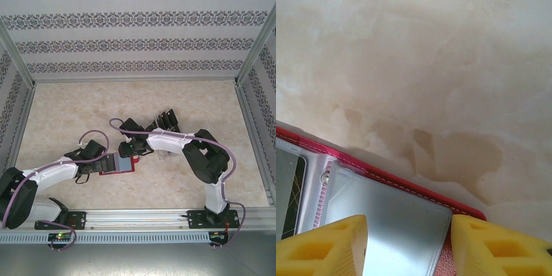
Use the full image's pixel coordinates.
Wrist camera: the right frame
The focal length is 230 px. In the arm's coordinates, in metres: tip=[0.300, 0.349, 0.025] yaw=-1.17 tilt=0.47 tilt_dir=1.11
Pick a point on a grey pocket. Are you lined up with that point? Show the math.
Grey pocket: pixel (391, 225)
Spot straight below the gripper: (415, 216)
Gap right in the picture ≈ -0.012 m
Gap up in the picture ≈ -0.005 m
Picture right, in the arm's axes = (cos(yaw), sin(yaw)) = (cos(-1.17), sin(-1.17)) = (0.390, -0.921)
Picture up, in the arm's axes = (-sin(yaw), cos(yaw)) = (0.921, 0.390)
Move = gap right × picture right + gap up × picture up = -0.012 × (0.390, -0.921) + (-0.005) × (0.921, 0.390) = (-0.009, 0.009) m
New position = tip + move = (0.300, 0.349) + (-0.009, 0.009) = (0.291, 0.358) m
Length of the move = √((-0.009)² + 0.009²) = 0.013 m
Lined up (within 0.02 m)? 0.013 < 0.02, so yes
